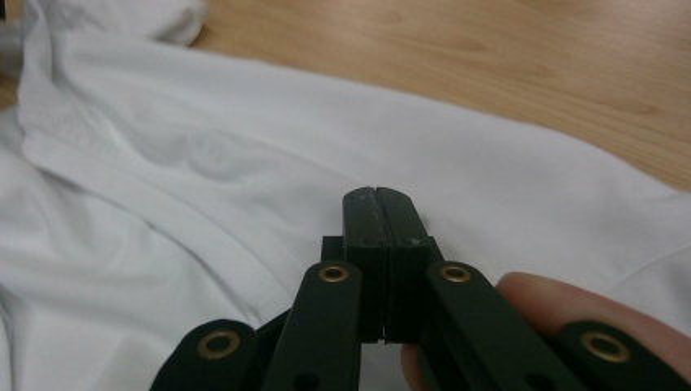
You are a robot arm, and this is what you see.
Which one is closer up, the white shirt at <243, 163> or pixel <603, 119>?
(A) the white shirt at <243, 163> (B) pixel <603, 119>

A

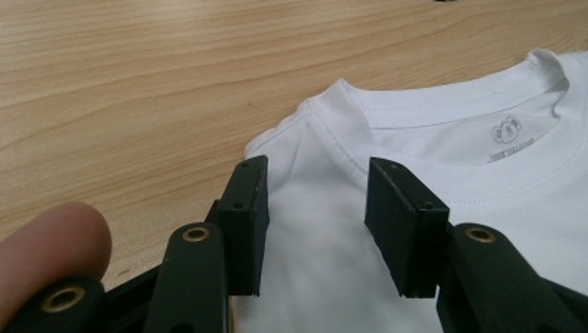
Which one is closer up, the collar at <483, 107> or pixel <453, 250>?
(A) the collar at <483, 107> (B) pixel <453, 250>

B

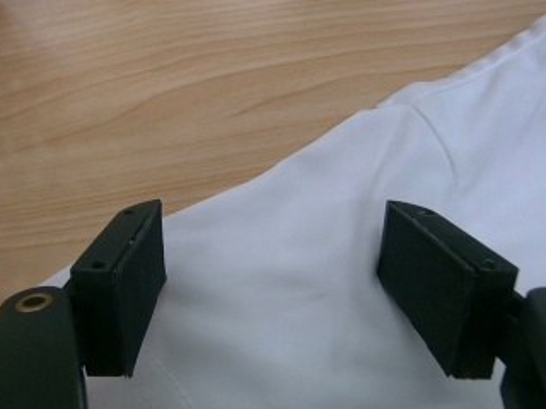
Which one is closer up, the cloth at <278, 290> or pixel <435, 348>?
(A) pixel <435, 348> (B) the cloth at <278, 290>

A

